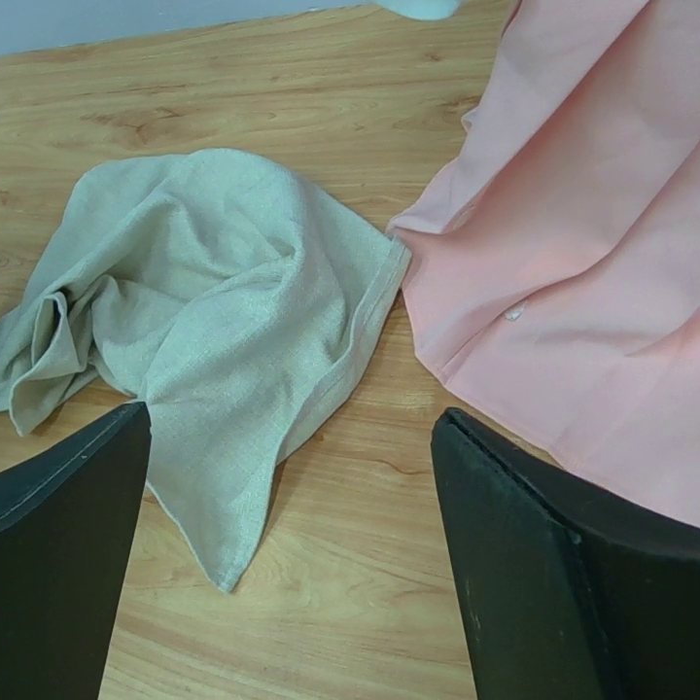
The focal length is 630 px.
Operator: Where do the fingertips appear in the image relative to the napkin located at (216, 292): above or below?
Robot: Below
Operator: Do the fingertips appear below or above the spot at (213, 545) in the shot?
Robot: Above
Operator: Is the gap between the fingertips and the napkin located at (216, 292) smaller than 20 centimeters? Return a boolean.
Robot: False
